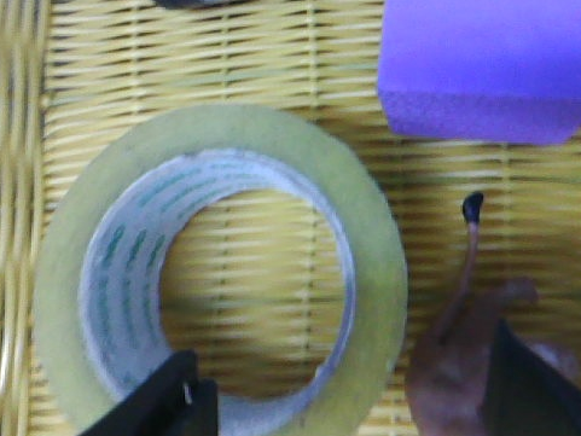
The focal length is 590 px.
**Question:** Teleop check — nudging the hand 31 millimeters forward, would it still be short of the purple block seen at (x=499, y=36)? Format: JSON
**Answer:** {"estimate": true}

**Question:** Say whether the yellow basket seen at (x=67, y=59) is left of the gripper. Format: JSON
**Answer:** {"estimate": true}

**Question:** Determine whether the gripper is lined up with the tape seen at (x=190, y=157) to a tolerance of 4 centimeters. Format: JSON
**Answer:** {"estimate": false}

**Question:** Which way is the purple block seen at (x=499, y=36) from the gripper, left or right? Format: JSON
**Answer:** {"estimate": "right"}

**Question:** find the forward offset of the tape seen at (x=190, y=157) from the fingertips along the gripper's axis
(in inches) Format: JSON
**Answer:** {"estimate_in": 3.1}

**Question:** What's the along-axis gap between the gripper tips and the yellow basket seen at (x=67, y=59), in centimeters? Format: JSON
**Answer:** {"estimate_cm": 15.1}

